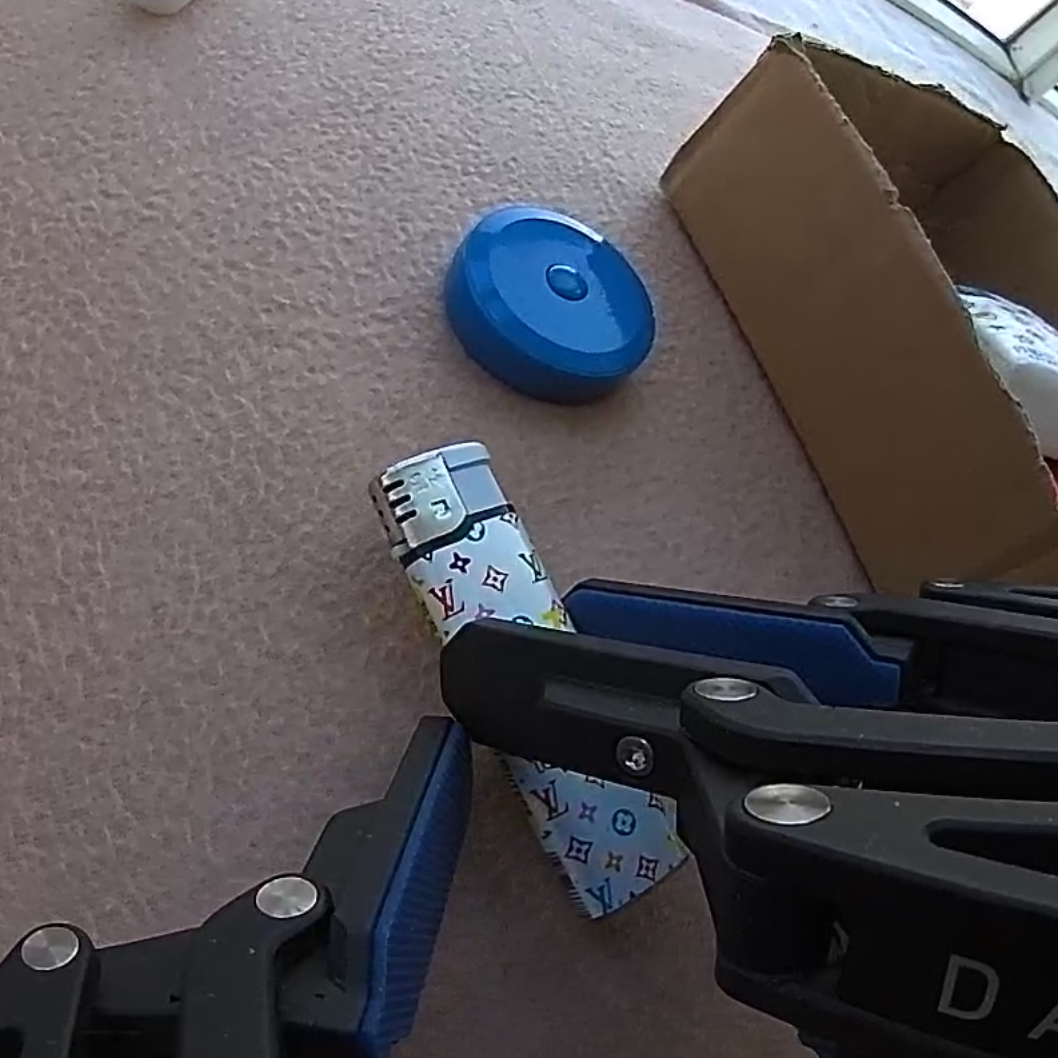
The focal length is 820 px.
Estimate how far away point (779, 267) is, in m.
0.210
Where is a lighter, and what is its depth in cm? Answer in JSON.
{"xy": [470, 562], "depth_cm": 13.1}
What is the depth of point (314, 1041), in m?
0.064
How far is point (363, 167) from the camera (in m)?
0.181
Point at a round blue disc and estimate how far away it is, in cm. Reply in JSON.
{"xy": [545, 298], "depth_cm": 17.5}
